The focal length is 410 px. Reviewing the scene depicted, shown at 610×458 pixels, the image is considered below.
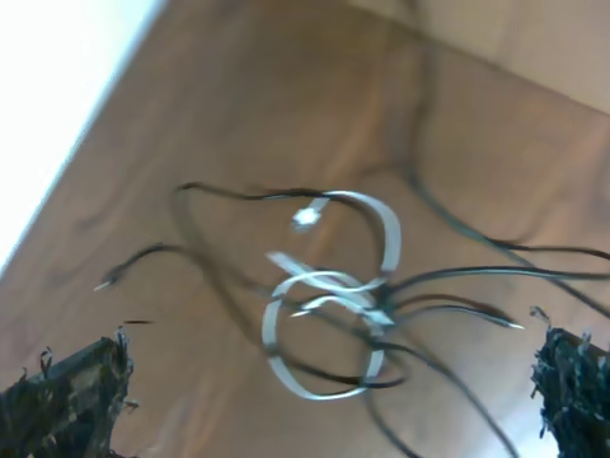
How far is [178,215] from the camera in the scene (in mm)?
487

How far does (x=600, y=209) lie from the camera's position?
36.4cm

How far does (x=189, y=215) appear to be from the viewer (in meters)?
0.483

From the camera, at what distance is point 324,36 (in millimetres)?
464

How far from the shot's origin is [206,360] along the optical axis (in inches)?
17.92

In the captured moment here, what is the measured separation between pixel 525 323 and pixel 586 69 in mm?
228

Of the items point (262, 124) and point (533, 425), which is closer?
point (533, 425)

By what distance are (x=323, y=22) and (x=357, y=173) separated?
0.602 ft

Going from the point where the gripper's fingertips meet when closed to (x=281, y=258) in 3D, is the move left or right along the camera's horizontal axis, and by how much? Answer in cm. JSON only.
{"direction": "left", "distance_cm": 2.8}

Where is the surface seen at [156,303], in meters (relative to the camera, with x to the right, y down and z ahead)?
(-0.170, 0.086, 0.481)

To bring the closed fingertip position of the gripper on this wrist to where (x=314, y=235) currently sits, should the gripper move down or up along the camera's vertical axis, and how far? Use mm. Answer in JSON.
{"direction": "up", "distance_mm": 27}

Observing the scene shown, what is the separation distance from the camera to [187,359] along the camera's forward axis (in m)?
0.462

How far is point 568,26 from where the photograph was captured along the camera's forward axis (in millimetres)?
306

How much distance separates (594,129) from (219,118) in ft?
1.285

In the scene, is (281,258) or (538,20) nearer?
(538,20)

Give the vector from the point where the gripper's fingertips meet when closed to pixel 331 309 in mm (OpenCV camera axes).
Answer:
(24, 48, 328)

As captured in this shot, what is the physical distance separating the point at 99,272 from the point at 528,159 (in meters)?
0.494

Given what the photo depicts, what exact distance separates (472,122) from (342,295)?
0.715ft

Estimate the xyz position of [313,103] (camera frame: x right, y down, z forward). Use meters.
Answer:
(0.010, -0.139, 0.457)

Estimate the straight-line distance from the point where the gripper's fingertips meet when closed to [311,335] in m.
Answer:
0.339

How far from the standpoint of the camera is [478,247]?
0.390m

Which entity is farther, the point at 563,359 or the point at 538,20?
the point at 538,20

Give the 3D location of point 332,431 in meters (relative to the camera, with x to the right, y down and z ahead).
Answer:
(0.027, 0.201, 0.408)

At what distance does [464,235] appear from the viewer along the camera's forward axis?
0.395m

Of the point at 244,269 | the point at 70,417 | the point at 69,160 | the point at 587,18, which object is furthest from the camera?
the point at 69,160

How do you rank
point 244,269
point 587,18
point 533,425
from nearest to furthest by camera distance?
point 587,18
point 533,425
point 244,269

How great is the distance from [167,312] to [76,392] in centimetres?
41.7
